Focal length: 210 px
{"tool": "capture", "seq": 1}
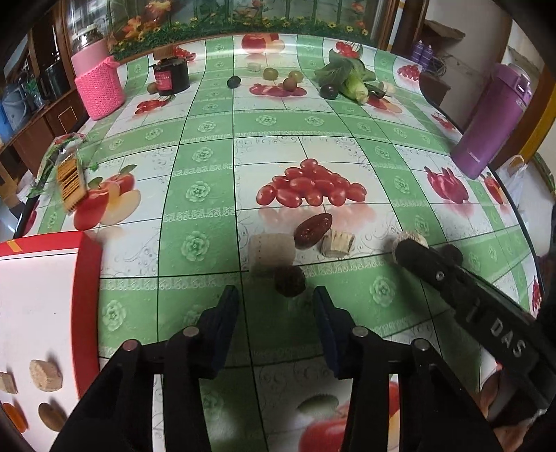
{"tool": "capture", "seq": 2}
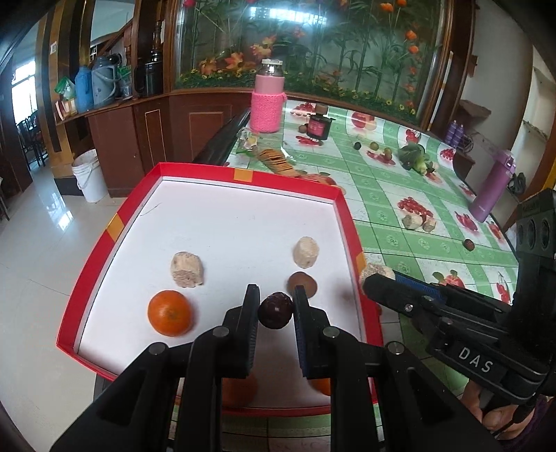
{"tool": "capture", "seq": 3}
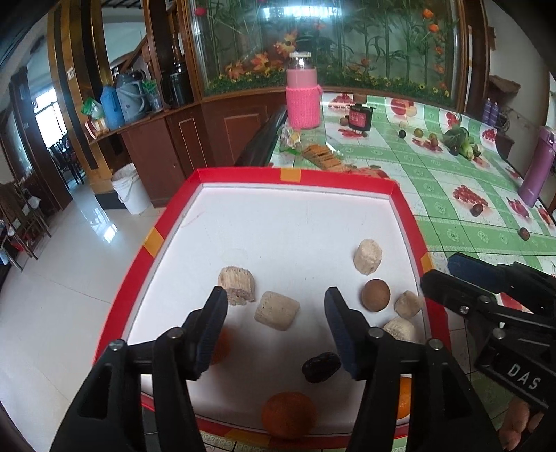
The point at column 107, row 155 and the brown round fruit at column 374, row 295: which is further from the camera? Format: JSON {"answer": "point at column 107, row 155"}
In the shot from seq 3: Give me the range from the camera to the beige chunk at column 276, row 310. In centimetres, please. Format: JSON {"answer_cm": 13.6}
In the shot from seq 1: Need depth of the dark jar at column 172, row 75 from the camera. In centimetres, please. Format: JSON {"answer_cm": 23.4}
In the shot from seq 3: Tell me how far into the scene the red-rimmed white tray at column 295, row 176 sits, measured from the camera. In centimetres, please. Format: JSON {"answer_cm": 25.3}
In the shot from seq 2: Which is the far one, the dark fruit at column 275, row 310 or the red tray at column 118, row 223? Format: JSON {"answer": "red tray"}
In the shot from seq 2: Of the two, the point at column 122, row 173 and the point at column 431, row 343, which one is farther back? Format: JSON {"answer": "point at column 122, row 173"}
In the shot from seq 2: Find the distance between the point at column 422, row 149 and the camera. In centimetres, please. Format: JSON {"answer_cm": 48.0}
